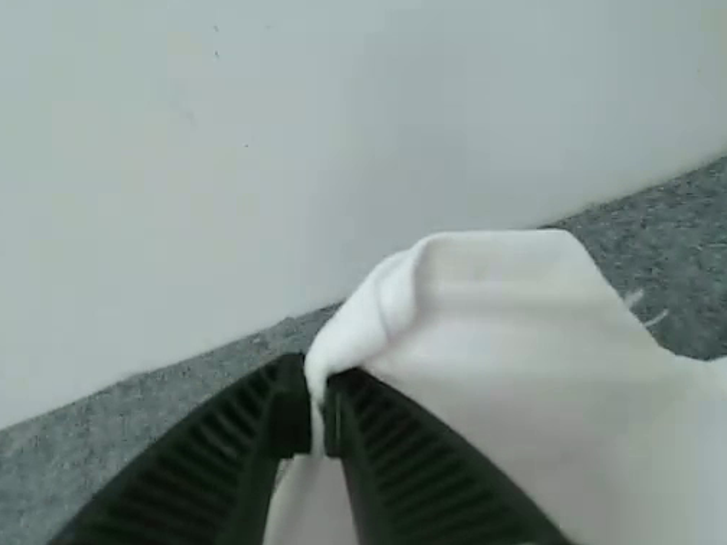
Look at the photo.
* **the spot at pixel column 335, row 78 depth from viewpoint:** 32.2 cm
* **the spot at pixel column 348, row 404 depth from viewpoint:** 11.6 cm
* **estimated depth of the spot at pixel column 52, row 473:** 39.3 cm
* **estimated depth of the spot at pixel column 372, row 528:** 9.1 cm
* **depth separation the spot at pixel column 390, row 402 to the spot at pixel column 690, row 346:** 23.7 cm
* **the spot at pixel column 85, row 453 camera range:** 39.7 cm
